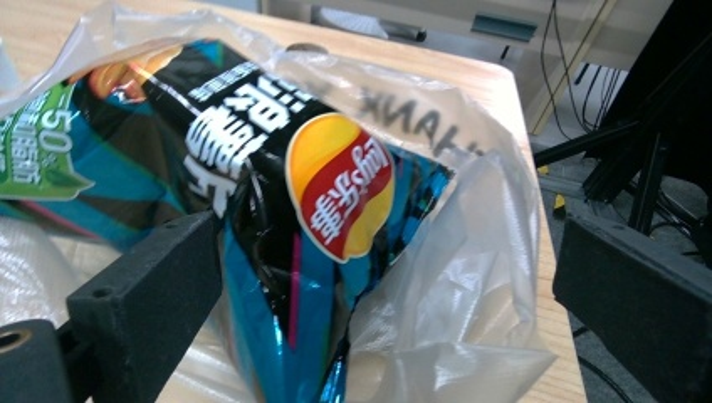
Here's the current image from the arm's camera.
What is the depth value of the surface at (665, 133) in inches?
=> 40.1
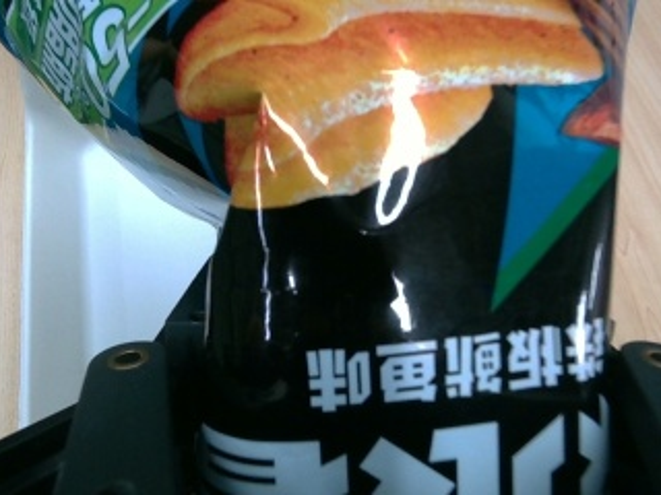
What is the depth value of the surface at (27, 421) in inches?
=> 7.0
